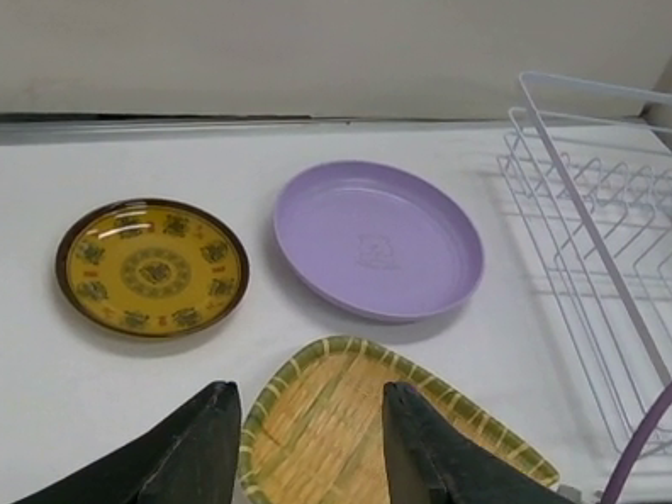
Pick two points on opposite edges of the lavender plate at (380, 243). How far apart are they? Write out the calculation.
True size ≈ 19.5 cm
Edges: (277, 200), (477, 280)
Apparent size = √((477 − 277)² + (280 − 200)²) = 215 px
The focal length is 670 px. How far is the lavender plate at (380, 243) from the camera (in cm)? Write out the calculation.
Distance = focal length × true size / apparent size = 670 × 19.5 / 215 = 60.8 cm
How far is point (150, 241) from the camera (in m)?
0.556
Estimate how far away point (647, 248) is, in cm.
72.4
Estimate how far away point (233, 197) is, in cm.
62.0
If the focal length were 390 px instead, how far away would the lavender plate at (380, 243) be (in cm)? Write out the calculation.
Distance = focal length × true size / apparent size = 390 × 19.5 / 215 = 35.4 cm
